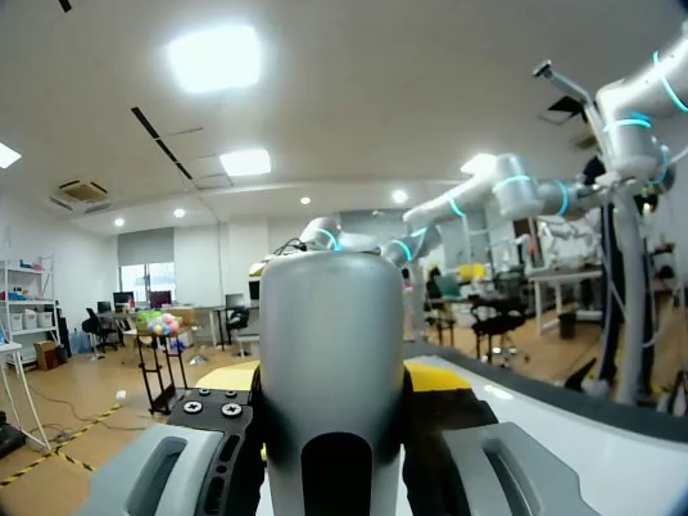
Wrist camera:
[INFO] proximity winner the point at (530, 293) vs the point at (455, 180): The point at (530, 293)
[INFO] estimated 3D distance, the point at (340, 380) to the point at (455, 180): 526 centimeters
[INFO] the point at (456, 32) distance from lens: 136 centimeters
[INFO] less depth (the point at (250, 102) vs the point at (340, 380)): The point at (340, 380)
